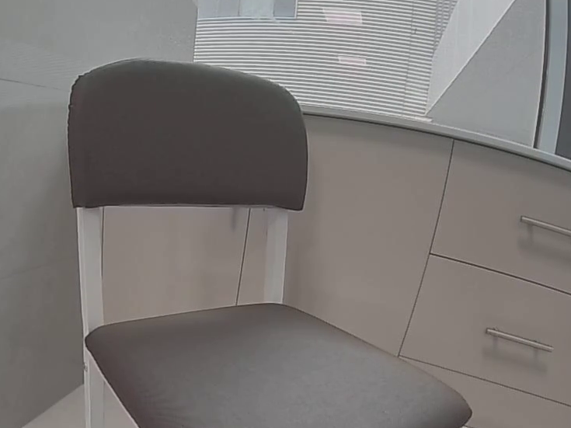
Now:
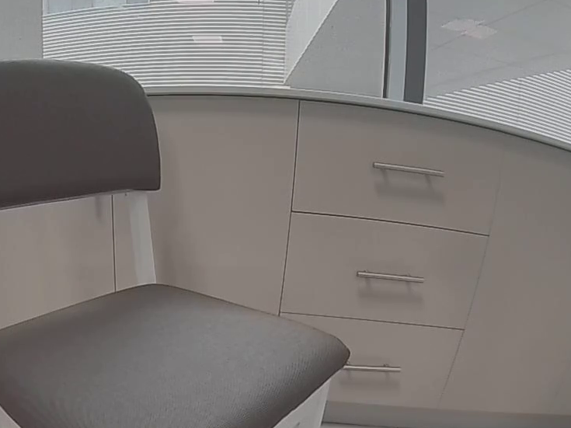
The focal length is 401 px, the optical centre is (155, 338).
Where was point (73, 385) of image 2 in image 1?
[194, 391]
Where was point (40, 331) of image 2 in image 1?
[165, 330]
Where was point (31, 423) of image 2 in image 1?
[147, 420]
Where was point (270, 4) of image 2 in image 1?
[418, 33]
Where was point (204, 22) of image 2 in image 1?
[358, 46]
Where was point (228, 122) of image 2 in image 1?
[377, 152]
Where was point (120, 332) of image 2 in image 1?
[244, 347]
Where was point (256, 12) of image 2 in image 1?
[412, 41]
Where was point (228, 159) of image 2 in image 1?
[373, 190]
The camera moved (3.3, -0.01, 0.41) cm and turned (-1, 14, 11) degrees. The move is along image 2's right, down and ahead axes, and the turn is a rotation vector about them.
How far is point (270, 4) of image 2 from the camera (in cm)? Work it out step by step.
Match in image 1: (418, 33)
Lens distortion: too large to triangulate
Depth ≈ 98.6 cm
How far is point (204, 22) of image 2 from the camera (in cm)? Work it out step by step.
Match in image 1: (358, 46)
Lens distortion: too large to triangulate
Depth ≈ 106.4 cm
